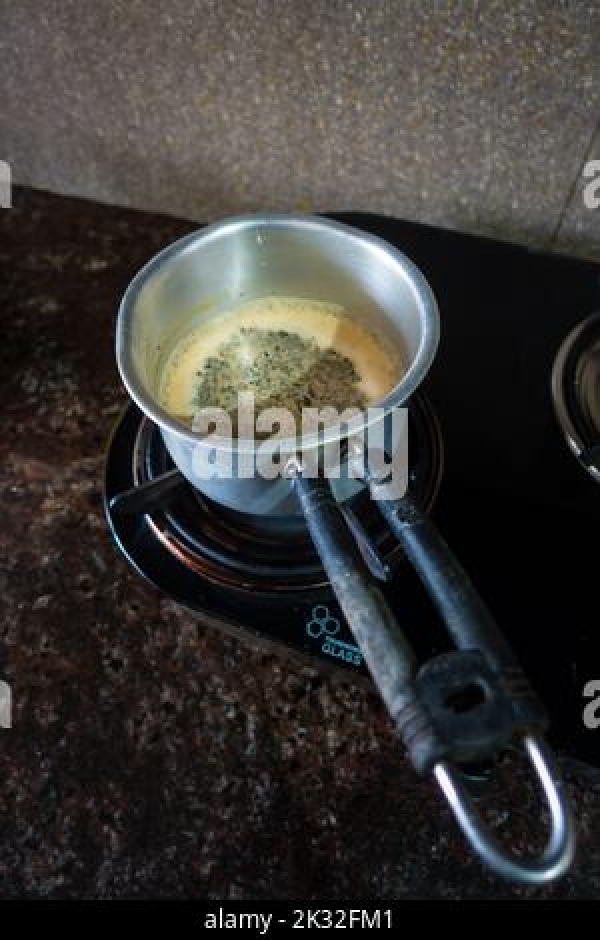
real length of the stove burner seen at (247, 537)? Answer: Maybe 0.158 m.
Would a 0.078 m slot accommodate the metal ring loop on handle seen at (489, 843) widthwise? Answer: yes
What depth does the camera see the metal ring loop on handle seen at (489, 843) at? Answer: Its depth is about 0.424 m.
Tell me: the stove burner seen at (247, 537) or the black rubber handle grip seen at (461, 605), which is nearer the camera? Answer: The black rubber handle grip is in front.
